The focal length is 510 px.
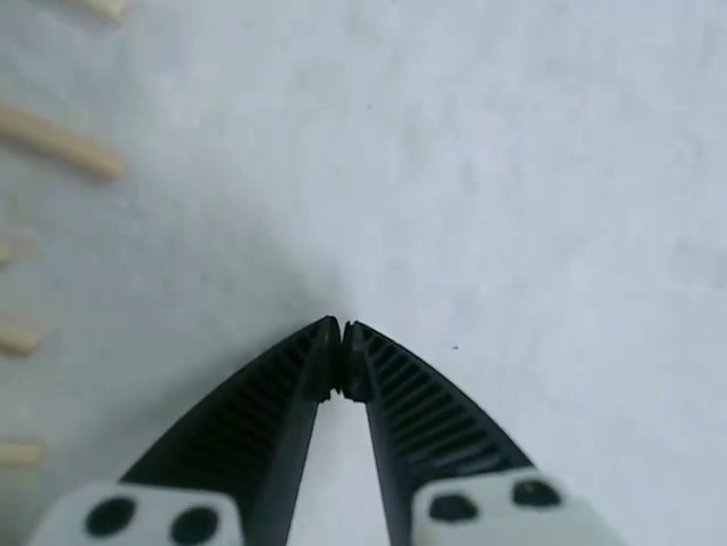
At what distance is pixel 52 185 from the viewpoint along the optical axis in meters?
0.126

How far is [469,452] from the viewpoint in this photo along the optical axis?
0.296ft

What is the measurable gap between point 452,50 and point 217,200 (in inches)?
3.13

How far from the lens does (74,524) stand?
75 millimetres

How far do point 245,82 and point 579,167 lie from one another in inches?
4.02

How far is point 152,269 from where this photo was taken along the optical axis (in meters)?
0.132

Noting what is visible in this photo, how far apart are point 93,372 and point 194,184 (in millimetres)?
54

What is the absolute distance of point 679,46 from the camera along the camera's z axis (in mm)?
165

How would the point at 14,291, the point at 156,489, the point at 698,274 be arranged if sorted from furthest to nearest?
the point at 698,274 → the point at 14,291 → the point at 156,489

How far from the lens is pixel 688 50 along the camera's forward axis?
0.166 m

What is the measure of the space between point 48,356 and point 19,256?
25mm

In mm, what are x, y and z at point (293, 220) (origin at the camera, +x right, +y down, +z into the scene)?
(-22, -15, 140)

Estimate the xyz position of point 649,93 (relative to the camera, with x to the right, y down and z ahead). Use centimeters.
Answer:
(8.7, -5.7, 16.4)

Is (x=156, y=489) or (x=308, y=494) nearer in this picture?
(x=156, y=489)

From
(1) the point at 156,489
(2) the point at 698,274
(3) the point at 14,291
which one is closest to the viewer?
(1) the point at 156,489

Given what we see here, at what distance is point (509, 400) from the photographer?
0.523ft

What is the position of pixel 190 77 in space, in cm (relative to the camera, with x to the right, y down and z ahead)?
(-4.7, -5.0, 13.2)

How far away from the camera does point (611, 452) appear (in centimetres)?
17.1

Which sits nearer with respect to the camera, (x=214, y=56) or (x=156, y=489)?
(x=156, y=489)

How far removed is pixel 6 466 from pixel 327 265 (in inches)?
3.69

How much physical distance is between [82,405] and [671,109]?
0.193 m

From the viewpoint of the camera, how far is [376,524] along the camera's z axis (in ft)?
0.495
